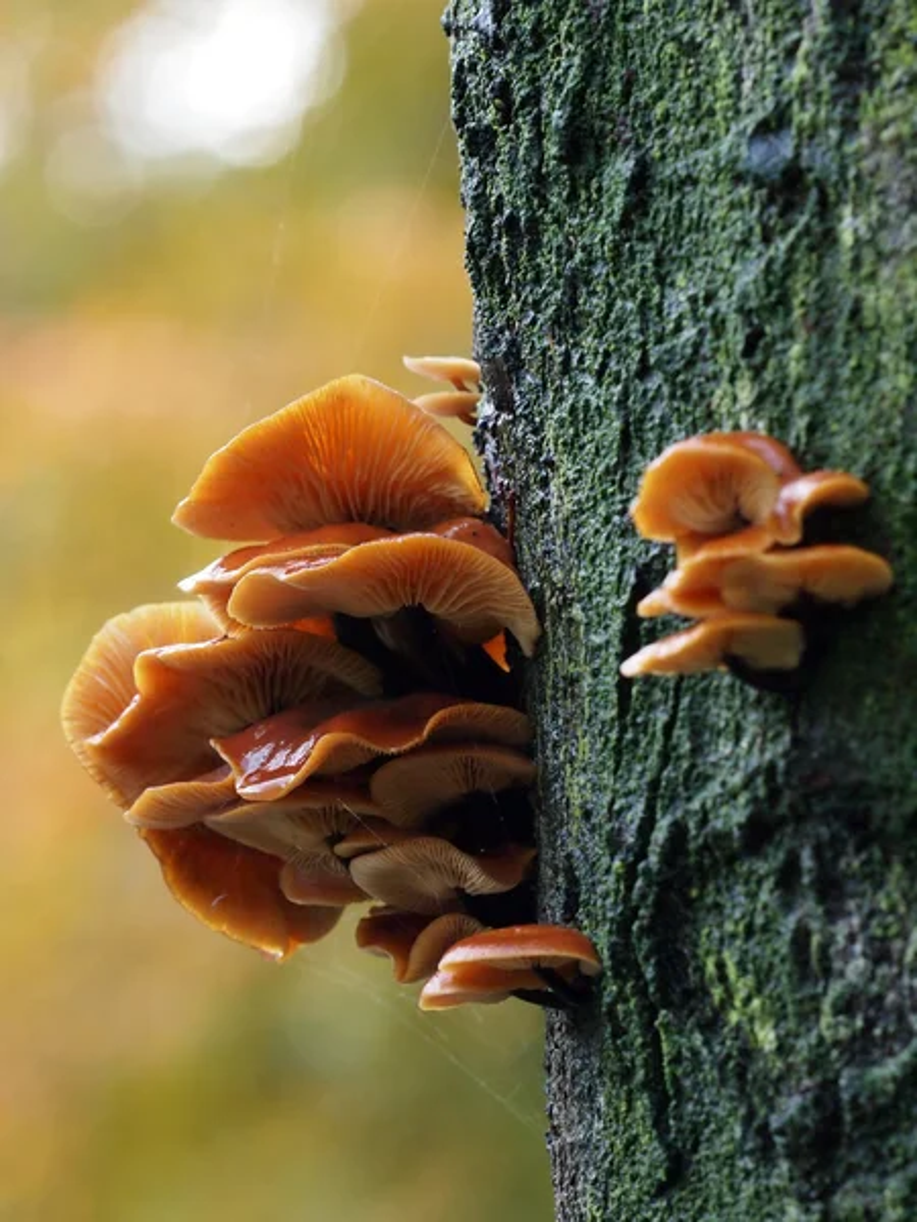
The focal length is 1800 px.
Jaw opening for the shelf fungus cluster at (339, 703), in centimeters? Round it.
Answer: 8
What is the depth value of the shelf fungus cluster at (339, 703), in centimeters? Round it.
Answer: 32
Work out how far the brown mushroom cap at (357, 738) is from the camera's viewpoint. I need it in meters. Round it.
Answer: 0.30
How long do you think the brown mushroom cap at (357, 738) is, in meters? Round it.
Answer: 0.05
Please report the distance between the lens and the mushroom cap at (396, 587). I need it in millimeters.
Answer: 305
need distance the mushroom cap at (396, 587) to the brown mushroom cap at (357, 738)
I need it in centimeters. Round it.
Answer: 3
